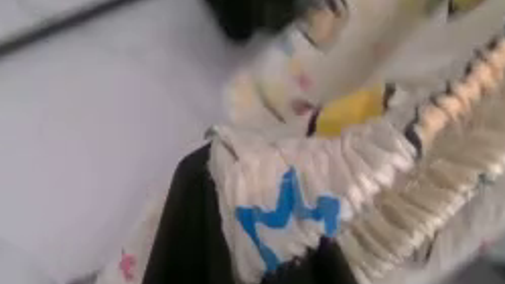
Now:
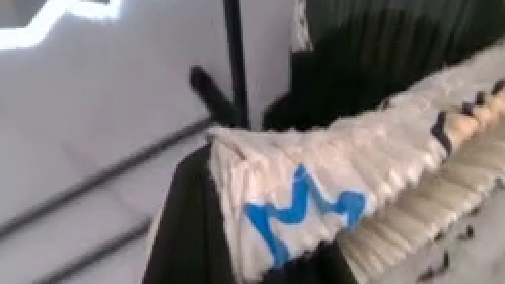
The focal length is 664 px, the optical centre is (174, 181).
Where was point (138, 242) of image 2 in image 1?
[39, 46]
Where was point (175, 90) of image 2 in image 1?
out of view
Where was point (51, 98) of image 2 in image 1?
out of view
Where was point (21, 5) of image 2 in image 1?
out of view
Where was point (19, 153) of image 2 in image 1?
out of view
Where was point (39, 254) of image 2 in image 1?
out of view
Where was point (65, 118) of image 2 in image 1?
out of view
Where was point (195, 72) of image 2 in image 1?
out of view
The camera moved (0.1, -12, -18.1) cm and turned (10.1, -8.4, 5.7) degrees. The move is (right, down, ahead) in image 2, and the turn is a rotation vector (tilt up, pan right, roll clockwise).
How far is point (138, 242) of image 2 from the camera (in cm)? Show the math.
Same point in image 1: (39, 46)
Lens distortion: small
Without the rotation = (39, 46) rotated by (-10.1, 8.4, -5.7) degrees = (133, 175)
Parallax in y = 175 - 242 = -67 px
Pixels from centre = 175 - 181 = -6 px
Depth = (focal length * move down - pixels from centre * move ahead) / parallax = (664 * (-12) - (-6) * (-18.1)) / (-67) = (-7968 - 108.6) / (-67) = -8076.6 / (-67) = 120.5 cm
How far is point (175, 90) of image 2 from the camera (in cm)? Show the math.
Same point in image 1: out of view, so can't triangulate
Depth ≈ 136.1 cm
